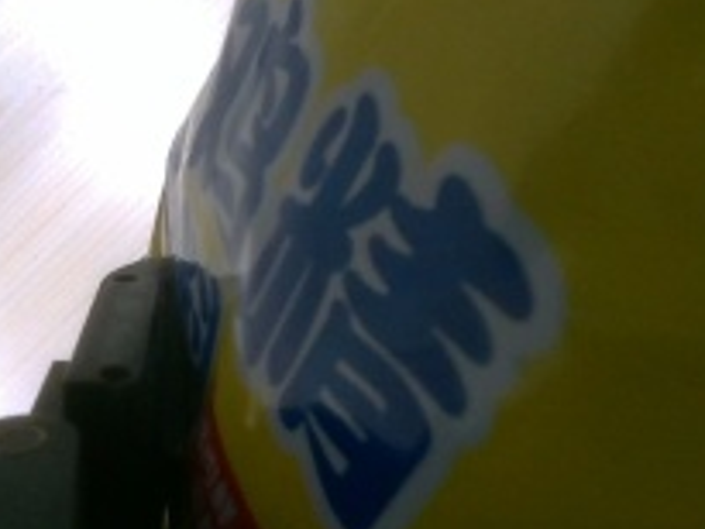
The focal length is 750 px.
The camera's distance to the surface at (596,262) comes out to 2.1 in.
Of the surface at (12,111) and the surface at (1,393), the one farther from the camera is the surface at (1,393).
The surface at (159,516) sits 3.3 in from the camera.
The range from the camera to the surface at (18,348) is 14.2 in.
